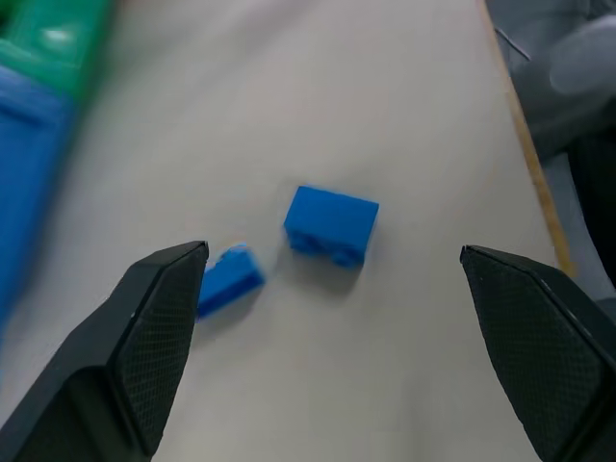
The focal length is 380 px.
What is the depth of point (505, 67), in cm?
17.5
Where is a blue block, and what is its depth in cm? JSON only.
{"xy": [330, 223], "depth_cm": 14.2}
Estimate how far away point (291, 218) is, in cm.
14.6
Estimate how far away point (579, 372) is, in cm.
6.1
